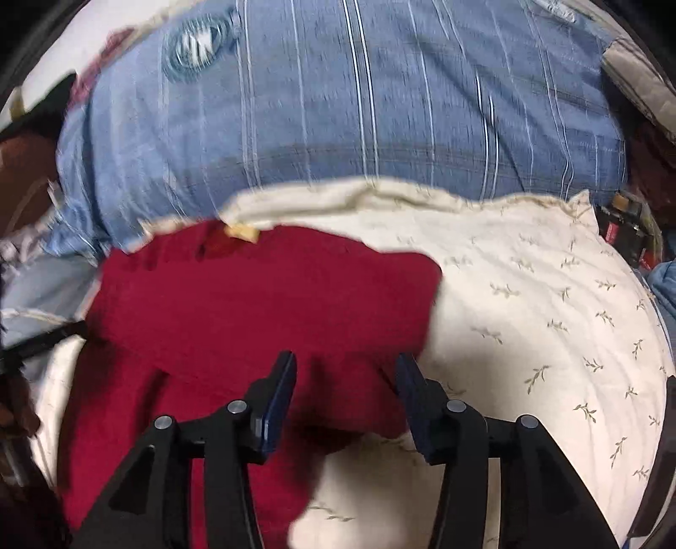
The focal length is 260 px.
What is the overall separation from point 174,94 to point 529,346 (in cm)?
52.8

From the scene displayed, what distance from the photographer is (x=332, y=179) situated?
312mm

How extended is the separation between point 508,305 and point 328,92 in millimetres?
307

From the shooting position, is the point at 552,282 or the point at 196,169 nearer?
the point at 552,282

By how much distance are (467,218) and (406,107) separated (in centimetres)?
15.6

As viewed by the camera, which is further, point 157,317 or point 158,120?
point 158,120

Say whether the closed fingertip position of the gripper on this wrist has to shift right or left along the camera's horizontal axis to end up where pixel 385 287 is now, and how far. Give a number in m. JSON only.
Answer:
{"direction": "right", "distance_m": 0.026}

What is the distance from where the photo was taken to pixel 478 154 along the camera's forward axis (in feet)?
0.867

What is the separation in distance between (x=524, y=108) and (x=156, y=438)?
1.435 ft

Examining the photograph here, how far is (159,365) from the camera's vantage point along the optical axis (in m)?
0.135

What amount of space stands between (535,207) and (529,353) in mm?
232

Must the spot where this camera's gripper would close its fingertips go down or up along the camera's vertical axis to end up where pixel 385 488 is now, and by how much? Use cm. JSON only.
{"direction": "down", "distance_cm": 6.7}

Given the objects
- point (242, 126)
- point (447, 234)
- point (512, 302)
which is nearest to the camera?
point (512, 302)

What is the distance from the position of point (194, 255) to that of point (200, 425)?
0.231m

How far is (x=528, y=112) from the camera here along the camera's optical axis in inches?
8.45

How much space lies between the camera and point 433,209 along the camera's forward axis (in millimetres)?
279

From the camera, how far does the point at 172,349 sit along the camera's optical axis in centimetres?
13.9

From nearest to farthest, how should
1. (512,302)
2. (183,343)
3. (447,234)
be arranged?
(183,343)
(512,302)
(447,234)

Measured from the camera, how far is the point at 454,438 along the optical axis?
0.203ft

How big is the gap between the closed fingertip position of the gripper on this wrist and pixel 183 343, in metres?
0.102

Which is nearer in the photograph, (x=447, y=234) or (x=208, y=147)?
(x=447, y=234)

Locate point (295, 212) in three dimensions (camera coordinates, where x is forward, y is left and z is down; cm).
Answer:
(31.0, 5.7, -9.2)

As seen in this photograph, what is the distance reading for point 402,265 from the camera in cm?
17.6

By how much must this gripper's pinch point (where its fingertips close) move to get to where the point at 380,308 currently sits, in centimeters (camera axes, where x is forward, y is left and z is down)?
(2.4, -2.1, -2.4)

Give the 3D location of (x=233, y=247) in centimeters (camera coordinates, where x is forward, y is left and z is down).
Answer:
(25.4, 11.5, -4.1)

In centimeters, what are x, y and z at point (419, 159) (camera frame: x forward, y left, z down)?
(28.6, -9.7, -15.9)

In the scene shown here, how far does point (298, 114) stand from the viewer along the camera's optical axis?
0.274m
